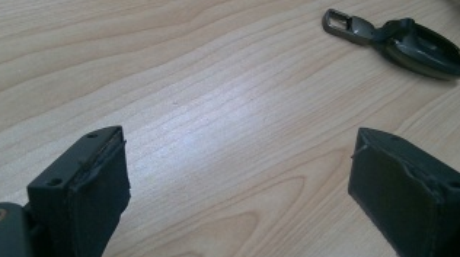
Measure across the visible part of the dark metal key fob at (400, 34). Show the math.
Actual span ~ 3.3 cm
Opposite edges: (389, 59), (407, 19)
Span in the image = sqrt((407 - 389)**2 + (59 - 19)**2) = 44 px
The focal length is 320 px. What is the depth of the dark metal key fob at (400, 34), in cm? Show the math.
Distance = focal length * actual span / span in the image = 320 * 3.3 / 44 = 24.0 cm
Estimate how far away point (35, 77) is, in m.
0.155
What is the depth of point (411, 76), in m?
0.258
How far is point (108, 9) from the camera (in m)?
0.185
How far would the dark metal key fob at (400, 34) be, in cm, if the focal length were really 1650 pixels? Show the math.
Distance = focal length * actual span / span in the image = 1650 * 3.3 / 44 = 123.8 cm
